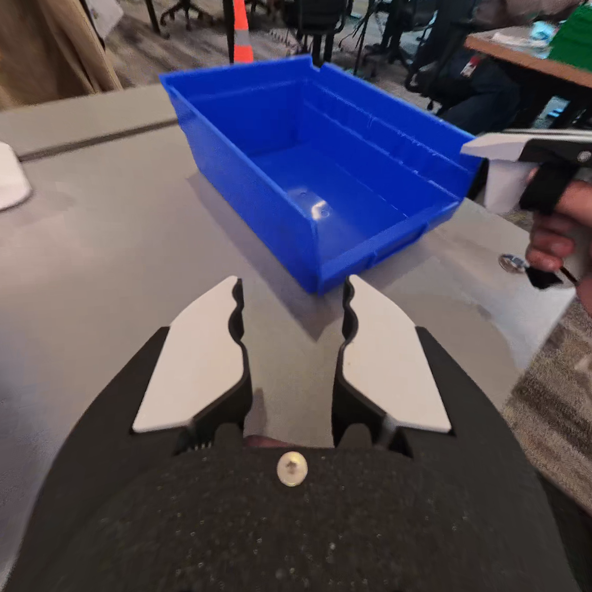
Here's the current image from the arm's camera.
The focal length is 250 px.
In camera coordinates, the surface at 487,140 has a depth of 209 mm.
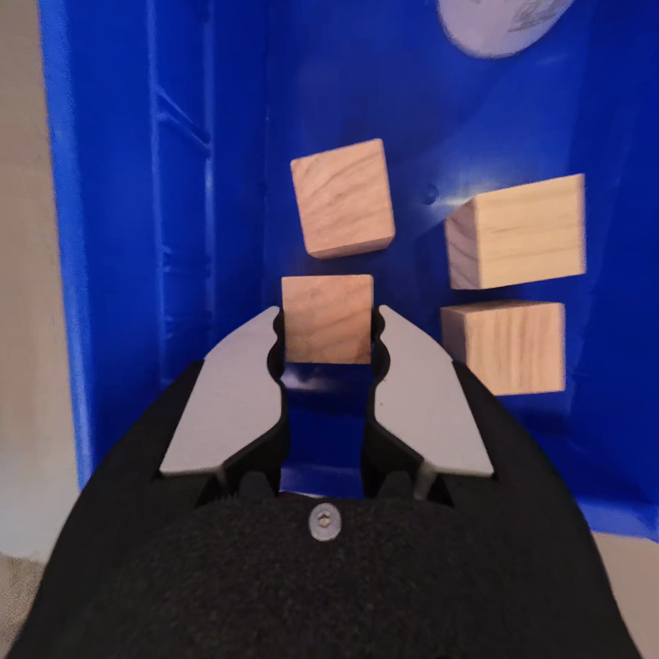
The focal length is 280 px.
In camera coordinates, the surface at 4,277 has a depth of 186 mm.
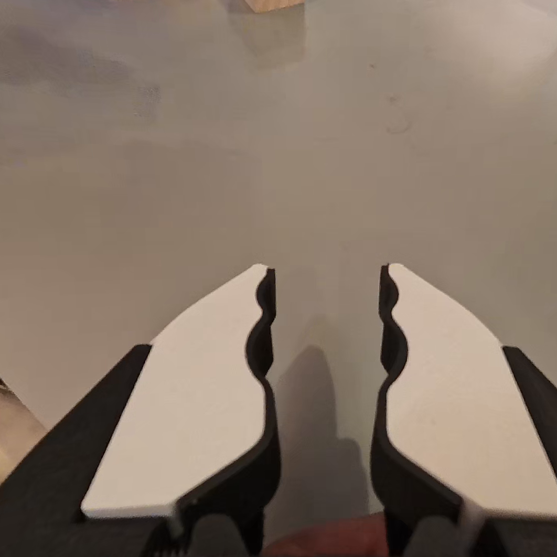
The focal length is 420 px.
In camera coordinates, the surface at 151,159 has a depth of 237 mm.
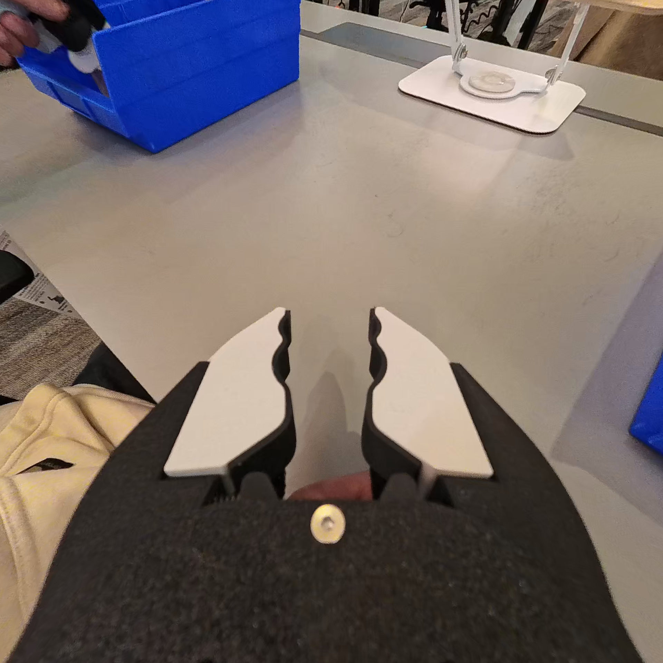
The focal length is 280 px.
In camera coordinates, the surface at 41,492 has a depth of 171 mm.
